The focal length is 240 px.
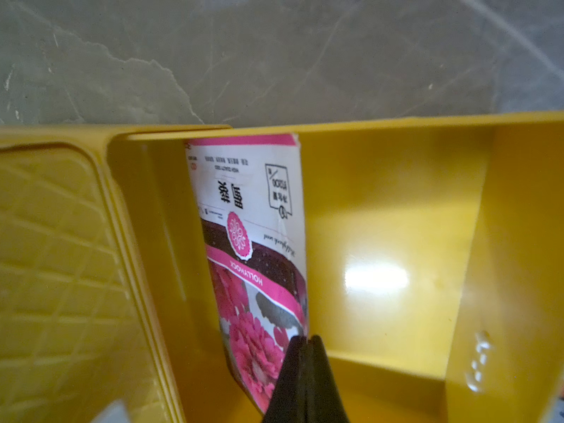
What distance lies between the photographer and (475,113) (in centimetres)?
9.4

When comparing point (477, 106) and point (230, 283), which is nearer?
point (477, 106)

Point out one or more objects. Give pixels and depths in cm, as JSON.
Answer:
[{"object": "pink seed bag", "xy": [249, 219], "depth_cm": 10.7}, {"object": "open drawer", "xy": [377, 175], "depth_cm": 11.8}]

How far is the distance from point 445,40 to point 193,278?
0.200 m

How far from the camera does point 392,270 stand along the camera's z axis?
0.132 meters

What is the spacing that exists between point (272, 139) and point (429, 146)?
7.4 cm

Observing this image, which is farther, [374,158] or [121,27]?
[121,27]

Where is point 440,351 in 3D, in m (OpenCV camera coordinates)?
(0.096, 0.080, 0.136)

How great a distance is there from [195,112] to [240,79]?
36 millimetres

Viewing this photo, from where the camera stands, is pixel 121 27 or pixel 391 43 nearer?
pixel 391 43

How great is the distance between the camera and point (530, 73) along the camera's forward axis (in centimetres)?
8.4

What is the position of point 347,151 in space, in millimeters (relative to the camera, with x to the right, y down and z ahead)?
(34, -29, 120)

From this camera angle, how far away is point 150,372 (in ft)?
0.335

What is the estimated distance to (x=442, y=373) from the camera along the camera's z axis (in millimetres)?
141

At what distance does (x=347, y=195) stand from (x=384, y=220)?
0.023 metres

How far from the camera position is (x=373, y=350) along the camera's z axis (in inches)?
6.11

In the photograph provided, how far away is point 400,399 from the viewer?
0.160m

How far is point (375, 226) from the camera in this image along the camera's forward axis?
5.01 inches
